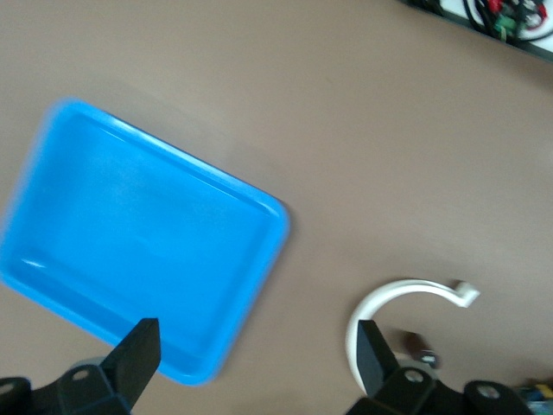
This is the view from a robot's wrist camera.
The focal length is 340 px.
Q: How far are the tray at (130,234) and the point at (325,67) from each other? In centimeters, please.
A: 33.0 cm.
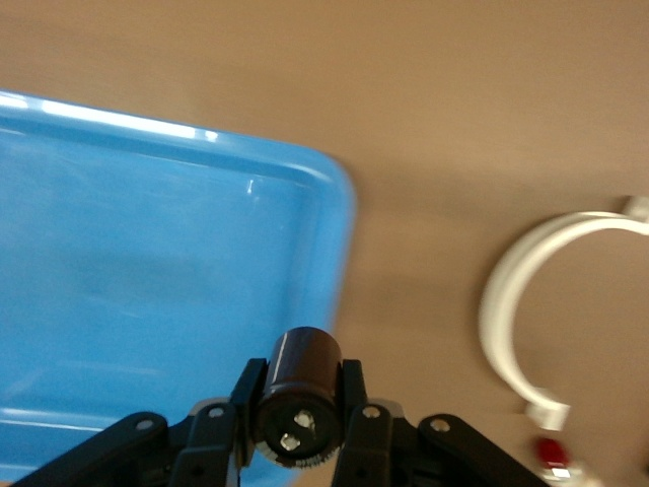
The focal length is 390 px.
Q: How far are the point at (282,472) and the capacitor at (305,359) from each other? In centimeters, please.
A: 21.4 cm.
